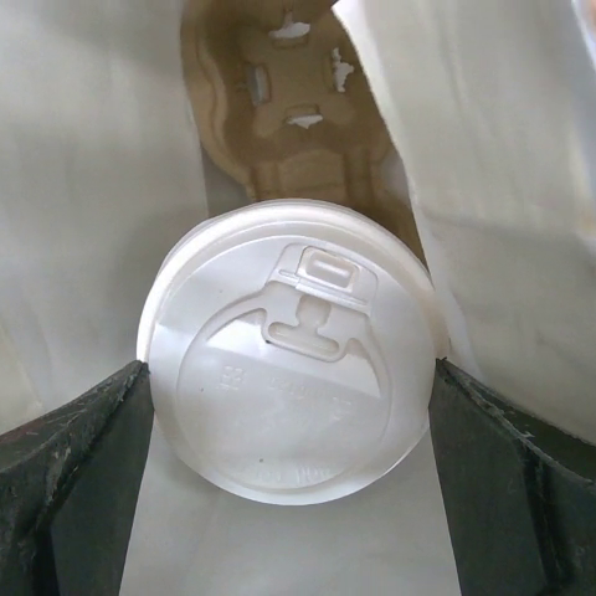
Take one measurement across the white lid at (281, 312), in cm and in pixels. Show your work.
Physical size: about 8.3 cm
Edges: (249, 206), (339, 497)
Size in pixels = sqrt((339 - 249)^2 + (497 - 206)^2) = 305 px
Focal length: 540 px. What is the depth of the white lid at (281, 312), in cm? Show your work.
Distance = focal length * physical size / size in pixels = 540 * 8.3 / 305 = 14.7 cm
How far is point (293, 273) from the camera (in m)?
0.132
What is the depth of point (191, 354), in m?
0.139
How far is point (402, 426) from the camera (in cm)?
14.3
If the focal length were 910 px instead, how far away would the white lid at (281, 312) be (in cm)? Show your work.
Distance = focal length * physical size / size in pixels = 910 * 8.3 / 305 = 24.8 cm
